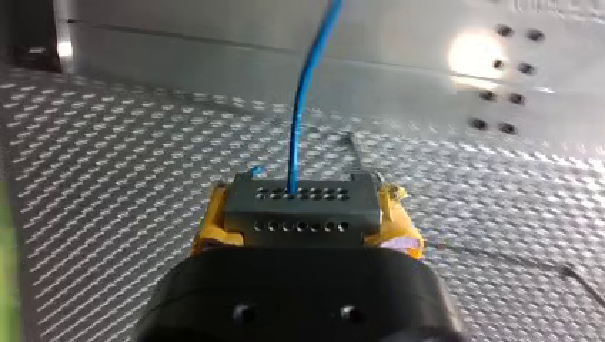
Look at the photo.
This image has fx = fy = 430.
- Give me the depth of the point at x=49, y=34. In cm, please.
- 40.6 centimetres.
- hey which is further back, the small grey connector near x=300, y=204 or the point at x=403, y=84
- The point at x=403, y=84.
- distance from camera to the point at x=196, y=188 (cm)?
- 47.1 centimetres.
- Quick sanity check: the point at x=497, y=318 more than 100 centimetres out from the camera? (Y/N)
- N.
- I'd like the distance from the camera to the point at x=378, y=100. In cm, please.
- 43.2 centimetres.
- how far is the point at x=497, y=318 from the small grey connector near x=300, y=204 in real life
In cm, please.
- 50.7 centimetres.
